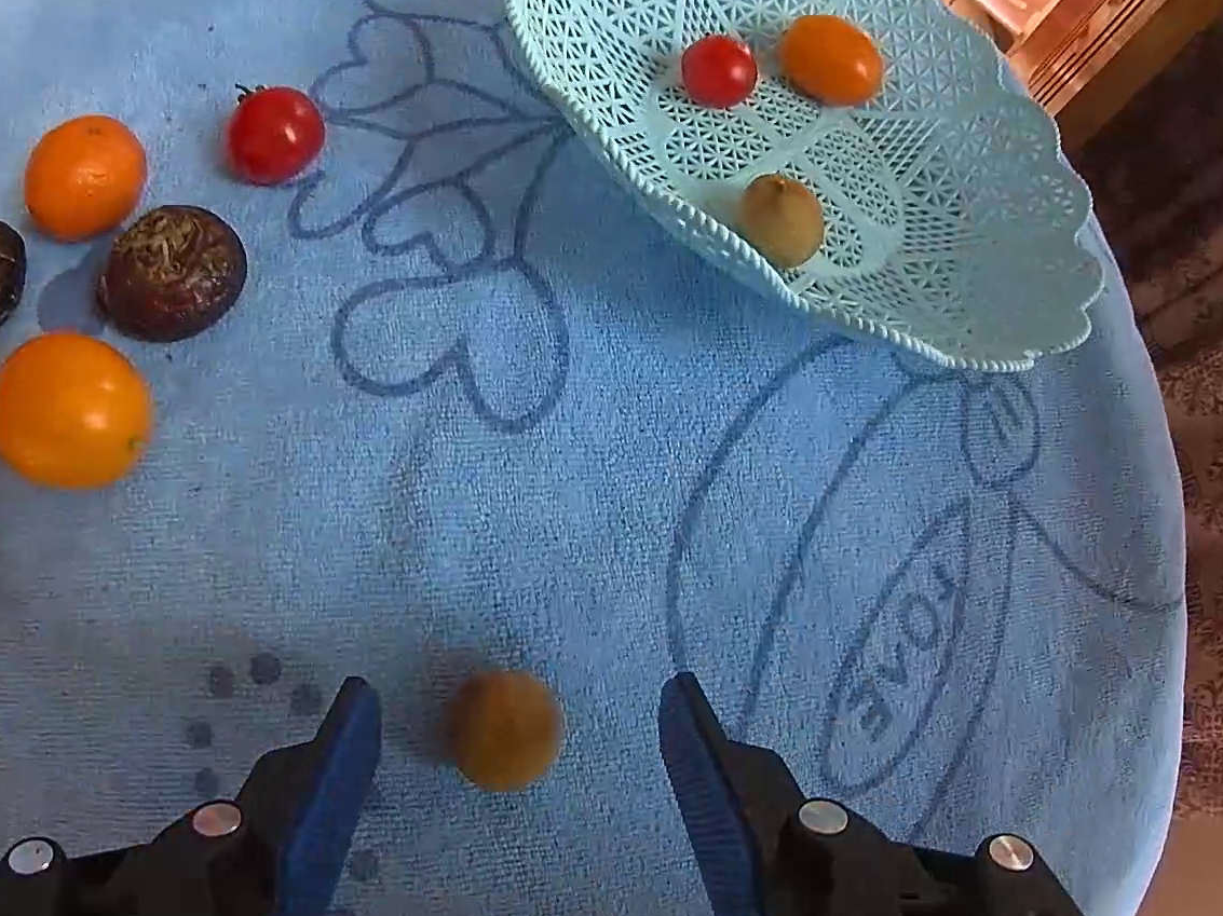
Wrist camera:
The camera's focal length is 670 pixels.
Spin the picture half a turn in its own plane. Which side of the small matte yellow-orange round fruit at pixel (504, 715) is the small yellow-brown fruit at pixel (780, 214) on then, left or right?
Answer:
left
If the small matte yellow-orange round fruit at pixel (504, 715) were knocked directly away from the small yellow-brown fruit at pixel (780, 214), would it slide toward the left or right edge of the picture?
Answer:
left
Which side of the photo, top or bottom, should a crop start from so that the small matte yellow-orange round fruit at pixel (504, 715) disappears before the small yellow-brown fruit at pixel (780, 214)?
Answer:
bottom
